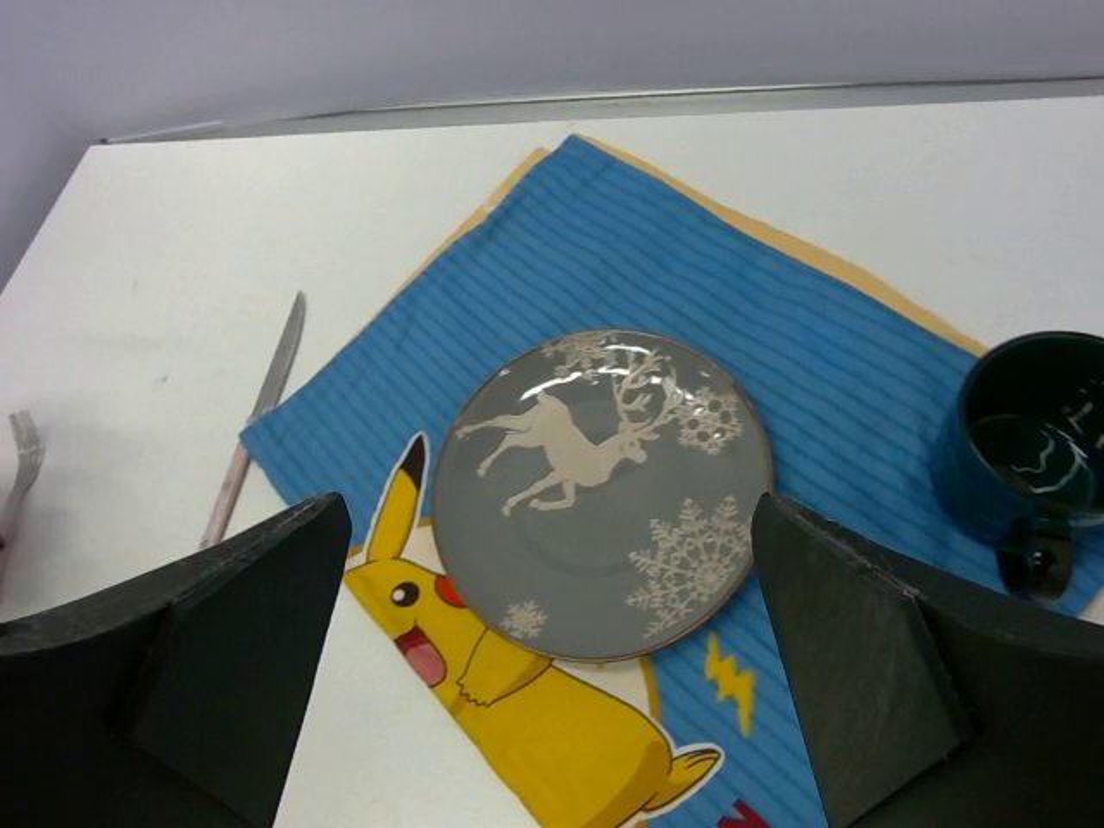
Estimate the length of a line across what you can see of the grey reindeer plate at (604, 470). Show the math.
Real size: about 21.0 cm
Edge pixels: (557, 655), (641, 333)
Size in pixels = sqrt((641 - 557)^2 + (655 - 333)^2) = 333 px
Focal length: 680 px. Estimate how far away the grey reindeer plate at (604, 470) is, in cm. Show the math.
Distance from the camera = focal length * real size / size in pixels = 680 * 21.0 / 333 = 42.9 cm
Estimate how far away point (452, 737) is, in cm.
39.6
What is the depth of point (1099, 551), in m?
0.34
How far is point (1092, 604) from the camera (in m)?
0.33
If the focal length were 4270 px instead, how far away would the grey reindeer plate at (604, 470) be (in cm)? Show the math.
Distance from the camera = focal length * real size / size in pixels = 4270 * 21.0 / 333 = 269.3 cm
